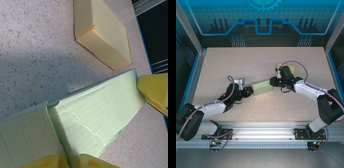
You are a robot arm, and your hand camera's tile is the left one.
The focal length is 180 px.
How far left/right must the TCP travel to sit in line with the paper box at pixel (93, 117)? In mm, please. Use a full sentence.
Lining my fingers up with the paper box at pixel (93, 117) takes a sideways move of 15 mm right.
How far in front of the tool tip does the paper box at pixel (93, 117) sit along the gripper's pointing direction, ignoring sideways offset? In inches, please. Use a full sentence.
The fingertips would come level with the paper box at pixel (93, 117) after a forward move of 1.0 in.
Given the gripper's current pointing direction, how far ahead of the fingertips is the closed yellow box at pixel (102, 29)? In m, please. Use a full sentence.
The gripper's remaining advance to be level with the closed yellow box at pixel (102, 29) is 0.274 m.
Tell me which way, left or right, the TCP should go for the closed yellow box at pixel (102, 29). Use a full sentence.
The closed yellow box at pixel (102, 29) lies to the gripper's right.
